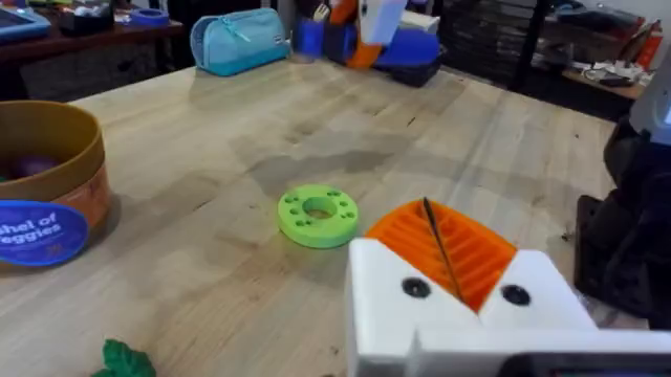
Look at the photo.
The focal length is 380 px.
pixel x=293, y=102 or pixel x=134, y=111 farther away: pixel x=293, y=102
relative depth pixel x=534, y=24 wrt pixel x=220, y=203: 1.03 m
farthest of pixel x=71, y=313 and pixel x=547, y=202: pixel x=547, y=202
pixel x=71, y=313 ↔ pixel x=134, y=111 distance: 0.36 m
depth to pixel x=338, y=267: 0.38 m
